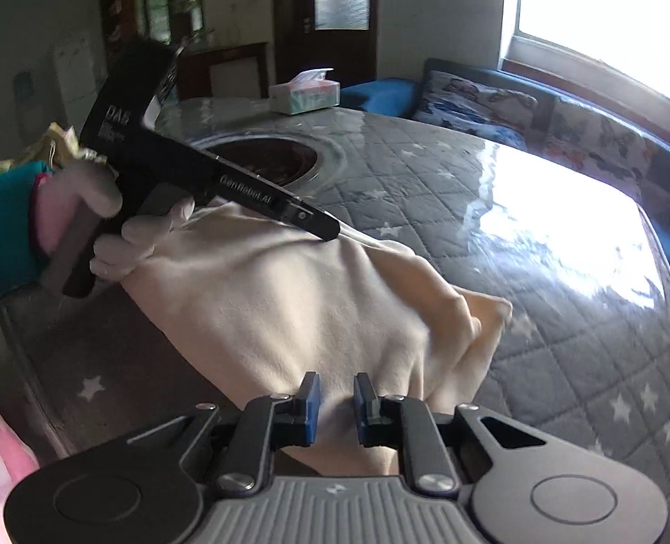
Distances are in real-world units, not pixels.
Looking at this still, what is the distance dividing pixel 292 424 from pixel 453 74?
202.7cm

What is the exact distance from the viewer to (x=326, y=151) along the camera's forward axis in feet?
1.536

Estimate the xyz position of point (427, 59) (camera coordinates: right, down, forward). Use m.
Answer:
(0.551, -1.306, 1.718)

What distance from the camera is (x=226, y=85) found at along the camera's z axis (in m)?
2.576

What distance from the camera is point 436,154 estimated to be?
470 mm

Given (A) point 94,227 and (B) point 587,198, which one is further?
(B) point 587,198

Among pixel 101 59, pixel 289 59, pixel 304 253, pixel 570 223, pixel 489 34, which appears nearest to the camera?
pixel 304 253

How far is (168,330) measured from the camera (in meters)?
0.200

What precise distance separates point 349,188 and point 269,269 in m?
0.191

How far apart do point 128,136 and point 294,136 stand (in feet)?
1.292

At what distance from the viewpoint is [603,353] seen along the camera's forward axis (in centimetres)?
19.9

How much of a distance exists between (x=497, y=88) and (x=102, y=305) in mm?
1900

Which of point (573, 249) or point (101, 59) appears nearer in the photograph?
point (573, 249)

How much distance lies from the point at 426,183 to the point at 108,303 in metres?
0.359

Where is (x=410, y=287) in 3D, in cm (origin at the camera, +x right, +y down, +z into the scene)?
(5.0, 0.9, 21.8)

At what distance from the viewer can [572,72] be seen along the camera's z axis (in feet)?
5.333

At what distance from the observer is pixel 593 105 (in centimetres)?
131.2

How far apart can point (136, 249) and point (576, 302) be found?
34.8 cm

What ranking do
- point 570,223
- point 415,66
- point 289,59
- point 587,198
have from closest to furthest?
point 570,223, point 587,198, point 415,66, point 289,59

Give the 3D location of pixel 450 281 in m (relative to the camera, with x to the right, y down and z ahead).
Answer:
(0.091, 0.007, 0.257)

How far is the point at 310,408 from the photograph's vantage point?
0.096 meters

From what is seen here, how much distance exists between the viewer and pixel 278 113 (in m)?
0.635

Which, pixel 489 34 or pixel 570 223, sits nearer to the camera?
pixel 570 223
